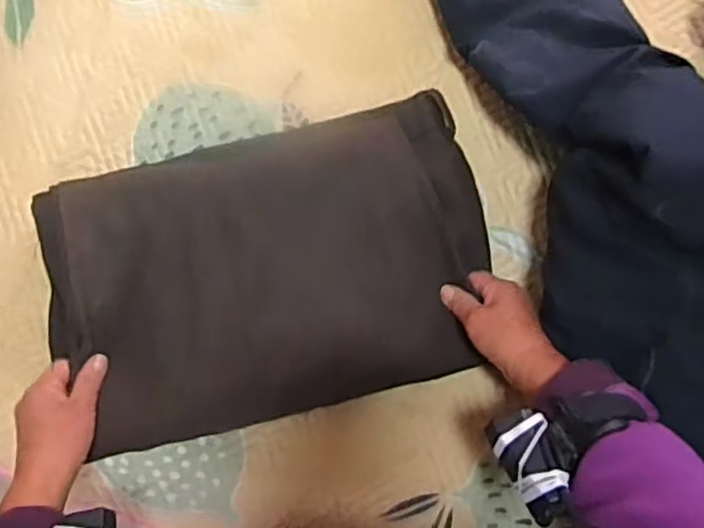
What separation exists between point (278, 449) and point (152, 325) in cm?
15.9

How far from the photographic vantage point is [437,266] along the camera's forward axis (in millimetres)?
629

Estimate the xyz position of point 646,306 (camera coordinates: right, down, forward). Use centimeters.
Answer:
(21.4, 3.1, 51.5)

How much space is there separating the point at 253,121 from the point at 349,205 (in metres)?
0.140

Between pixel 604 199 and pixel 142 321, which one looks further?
pixel 142 321

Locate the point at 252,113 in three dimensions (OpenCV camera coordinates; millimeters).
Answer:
(-96, -145, 668)

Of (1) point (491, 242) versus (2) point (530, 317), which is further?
(1) point (491, 242)

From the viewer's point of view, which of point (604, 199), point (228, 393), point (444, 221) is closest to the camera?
point (604, 199)

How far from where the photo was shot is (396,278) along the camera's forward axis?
62.2 centimetres

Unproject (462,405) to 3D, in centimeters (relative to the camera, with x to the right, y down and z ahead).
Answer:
(10.1, 13.0, 64.2)

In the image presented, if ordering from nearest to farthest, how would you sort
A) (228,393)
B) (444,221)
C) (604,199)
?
(604,199) → (228,393) → (444,221)

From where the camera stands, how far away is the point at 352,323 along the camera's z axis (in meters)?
0.613

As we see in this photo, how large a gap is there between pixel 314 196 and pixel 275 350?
136 mm

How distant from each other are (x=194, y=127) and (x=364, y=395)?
300 millimetres

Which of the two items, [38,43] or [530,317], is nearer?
[530,317]

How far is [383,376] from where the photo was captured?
24.46 inches

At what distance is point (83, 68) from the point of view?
652 mm

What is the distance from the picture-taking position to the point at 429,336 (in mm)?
626

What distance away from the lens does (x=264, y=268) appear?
0.583 m

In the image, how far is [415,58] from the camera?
680mm

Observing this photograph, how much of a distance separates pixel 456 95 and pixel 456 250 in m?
0.156

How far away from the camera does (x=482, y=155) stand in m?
0.674

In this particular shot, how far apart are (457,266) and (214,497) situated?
0.300 m
